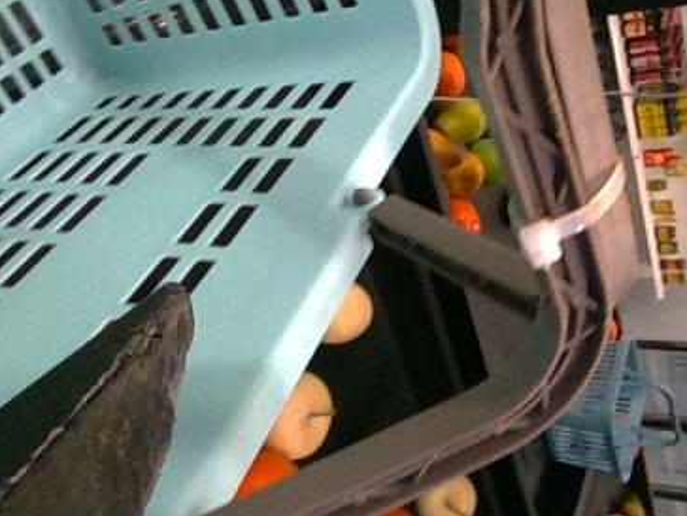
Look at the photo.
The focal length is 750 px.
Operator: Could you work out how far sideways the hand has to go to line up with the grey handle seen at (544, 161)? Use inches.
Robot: 0.6 right
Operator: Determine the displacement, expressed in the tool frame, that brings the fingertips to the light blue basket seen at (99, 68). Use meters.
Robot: 0.178 left / 0.093 down / 0.291 forward
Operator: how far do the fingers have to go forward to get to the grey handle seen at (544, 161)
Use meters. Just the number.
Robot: 0.048
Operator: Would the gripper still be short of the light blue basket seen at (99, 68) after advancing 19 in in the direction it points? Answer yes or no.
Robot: No.
